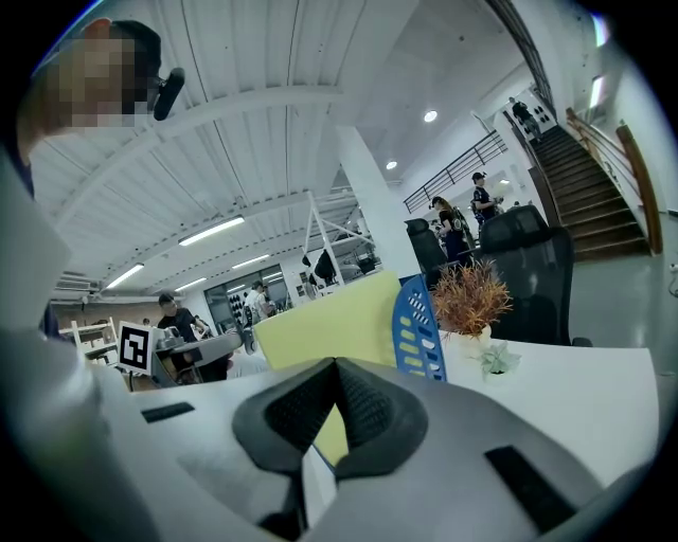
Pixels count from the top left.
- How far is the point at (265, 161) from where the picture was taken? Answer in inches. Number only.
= 69.4
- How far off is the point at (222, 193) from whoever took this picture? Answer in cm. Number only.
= 193.4
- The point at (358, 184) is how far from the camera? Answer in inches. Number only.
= 56.6
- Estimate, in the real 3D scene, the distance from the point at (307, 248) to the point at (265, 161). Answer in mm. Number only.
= 1600
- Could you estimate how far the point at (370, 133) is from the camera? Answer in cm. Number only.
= 408.5
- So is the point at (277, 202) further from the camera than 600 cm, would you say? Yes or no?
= No
